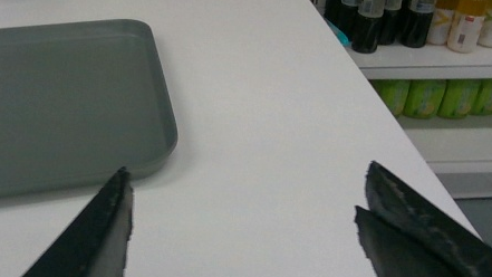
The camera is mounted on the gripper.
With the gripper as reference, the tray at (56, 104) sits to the left.
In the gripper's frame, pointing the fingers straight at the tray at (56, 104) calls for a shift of 142 millimeters to the left and 147 millimeters down.
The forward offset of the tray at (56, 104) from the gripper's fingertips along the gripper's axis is 250 millimeters.
